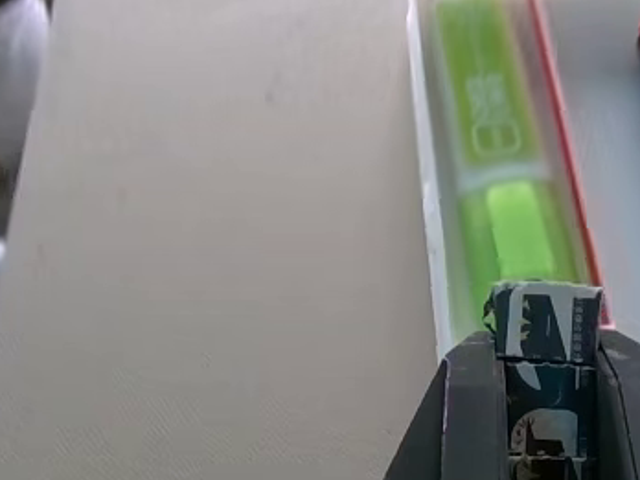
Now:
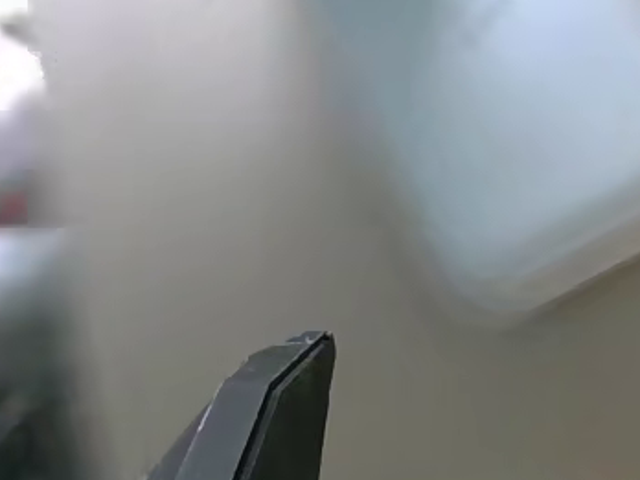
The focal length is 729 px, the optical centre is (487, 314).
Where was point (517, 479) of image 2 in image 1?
out of view
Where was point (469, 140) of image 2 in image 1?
hidden
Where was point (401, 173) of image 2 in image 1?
hidden
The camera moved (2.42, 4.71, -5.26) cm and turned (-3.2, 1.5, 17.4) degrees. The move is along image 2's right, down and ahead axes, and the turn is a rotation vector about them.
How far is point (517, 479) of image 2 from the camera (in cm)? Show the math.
Same point in image 1: out of view, so can't triangulate
Depth ≈ 19.1 cm
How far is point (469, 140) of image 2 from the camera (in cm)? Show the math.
Same point in image 1: hidden, so can't triangulate
Depth ≈ 22.6 cm
